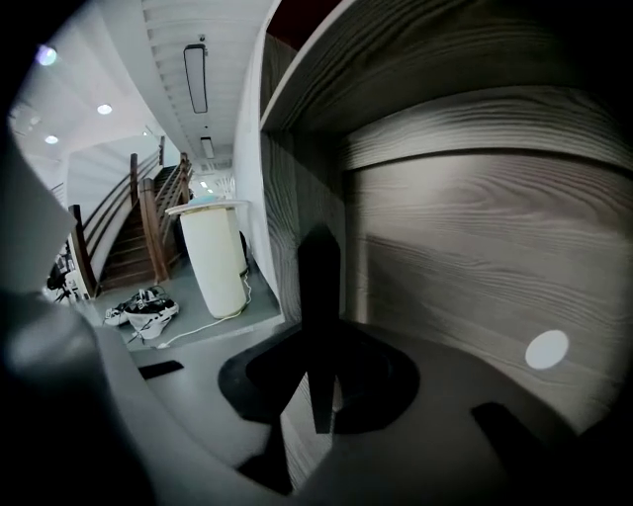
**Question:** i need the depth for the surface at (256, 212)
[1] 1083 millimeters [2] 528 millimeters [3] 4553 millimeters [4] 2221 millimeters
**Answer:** 1

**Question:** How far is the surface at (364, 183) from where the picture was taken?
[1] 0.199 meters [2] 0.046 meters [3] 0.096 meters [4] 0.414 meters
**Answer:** 1

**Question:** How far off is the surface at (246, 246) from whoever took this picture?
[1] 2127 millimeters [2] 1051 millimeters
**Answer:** 1

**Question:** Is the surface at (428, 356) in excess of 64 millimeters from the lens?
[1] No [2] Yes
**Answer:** 2

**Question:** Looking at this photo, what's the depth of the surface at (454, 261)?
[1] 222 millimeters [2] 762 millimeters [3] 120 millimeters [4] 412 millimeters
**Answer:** 3

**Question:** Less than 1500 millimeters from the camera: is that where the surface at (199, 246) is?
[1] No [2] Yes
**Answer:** 2

